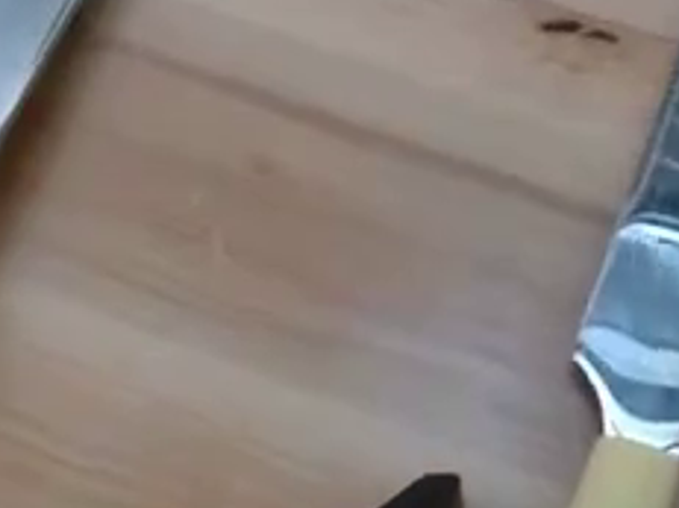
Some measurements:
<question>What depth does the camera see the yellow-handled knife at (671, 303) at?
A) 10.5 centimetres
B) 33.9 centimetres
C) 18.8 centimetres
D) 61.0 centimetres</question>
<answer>A) 10.5 centimetres</answer>
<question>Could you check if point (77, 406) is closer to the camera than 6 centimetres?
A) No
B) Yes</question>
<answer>A) No</answer>
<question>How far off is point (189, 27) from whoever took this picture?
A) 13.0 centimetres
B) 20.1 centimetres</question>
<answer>A) 13.0 centimetres</answer>
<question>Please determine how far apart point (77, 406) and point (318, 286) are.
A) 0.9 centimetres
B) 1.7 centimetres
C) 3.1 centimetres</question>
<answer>C) 3.1 centimetres</answer>
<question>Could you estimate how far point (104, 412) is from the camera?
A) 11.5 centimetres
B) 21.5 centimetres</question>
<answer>A) 11.5 centimetres</answer>
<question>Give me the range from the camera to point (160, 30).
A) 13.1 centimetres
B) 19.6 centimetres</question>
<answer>A) 13.1 centimetres</answer>
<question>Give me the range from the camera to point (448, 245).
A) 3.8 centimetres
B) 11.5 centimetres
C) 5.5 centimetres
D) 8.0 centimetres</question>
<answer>B) 11.5 centimetres</answer>
